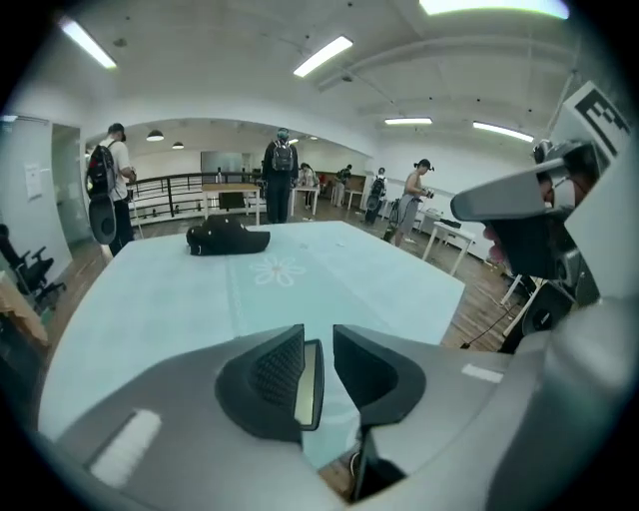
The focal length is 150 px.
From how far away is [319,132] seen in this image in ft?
11.159

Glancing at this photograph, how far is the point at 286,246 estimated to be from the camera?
0.576m

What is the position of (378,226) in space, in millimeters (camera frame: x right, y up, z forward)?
(1760, 815, 4247)

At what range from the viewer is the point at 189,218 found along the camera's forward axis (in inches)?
105.99

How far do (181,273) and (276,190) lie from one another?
98.32 inches

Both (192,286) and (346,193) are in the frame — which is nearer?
(192,286)

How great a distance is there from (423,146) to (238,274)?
5595 mm

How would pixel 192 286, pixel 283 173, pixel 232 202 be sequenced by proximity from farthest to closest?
pixel 232 202 → pixel 283 173 → pixel 192 286

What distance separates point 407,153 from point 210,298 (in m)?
5.752

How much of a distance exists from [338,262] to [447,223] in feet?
7.757

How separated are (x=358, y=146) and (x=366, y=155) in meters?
0.525

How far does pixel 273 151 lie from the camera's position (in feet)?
6.900

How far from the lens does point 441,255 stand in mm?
2854

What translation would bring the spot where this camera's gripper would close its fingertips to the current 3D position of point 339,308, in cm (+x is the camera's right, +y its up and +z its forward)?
(3.9, -7.3, 22.0)

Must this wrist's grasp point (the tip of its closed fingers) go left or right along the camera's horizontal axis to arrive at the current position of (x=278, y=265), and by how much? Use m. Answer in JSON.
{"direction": "left", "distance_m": 0.135}

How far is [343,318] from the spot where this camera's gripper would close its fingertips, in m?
0.219

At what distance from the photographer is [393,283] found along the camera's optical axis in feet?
1.444

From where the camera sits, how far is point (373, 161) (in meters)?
4.846

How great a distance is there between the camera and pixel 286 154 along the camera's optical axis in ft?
7.109

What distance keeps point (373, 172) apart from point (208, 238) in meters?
5.953

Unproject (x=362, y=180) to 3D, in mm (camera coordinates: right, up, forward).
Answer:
(1719, 2905, 5484)

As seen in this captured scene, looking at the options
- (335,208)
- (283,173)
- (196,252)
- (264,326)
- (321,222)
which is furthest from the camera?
(335,208)

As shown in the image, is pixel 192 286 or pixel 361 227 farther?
pixel 361 227

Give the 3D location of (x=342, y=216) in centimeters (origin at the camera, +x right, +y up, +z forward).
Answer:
(73.6, 117.3, 459.3)

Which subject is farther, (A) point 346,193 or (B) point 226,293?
(A) point 346,193

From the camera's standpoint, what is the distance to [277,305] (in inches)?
12.33

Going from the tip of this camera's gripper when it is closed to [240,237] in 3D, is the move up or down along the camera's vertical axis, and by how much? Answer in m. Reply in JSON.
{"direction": "up", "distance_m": 0.109}
